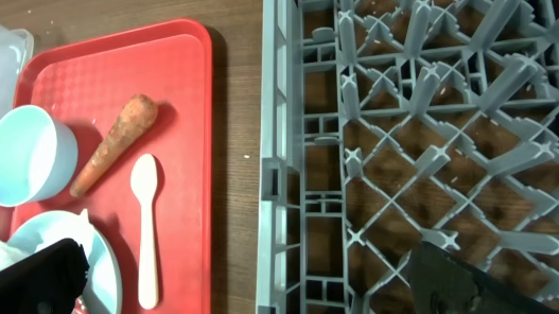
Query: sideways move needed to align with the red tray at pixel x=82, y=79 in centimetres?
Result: Seen from the wrist camera, the red tray is offset from the fingertips by 21.6 cm left.
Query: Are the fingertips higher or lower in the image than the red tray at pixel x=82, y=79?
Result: The fingertips are lower in the image.
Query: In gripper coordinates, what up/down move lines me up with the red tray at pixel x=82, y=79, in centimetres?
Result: In the gripper's own frame, the vertical correction needed to align with the red tray at pixel x=82, y=79 is 5.4 cm down.
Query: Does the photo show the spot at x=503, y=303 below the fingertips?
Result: Yes.
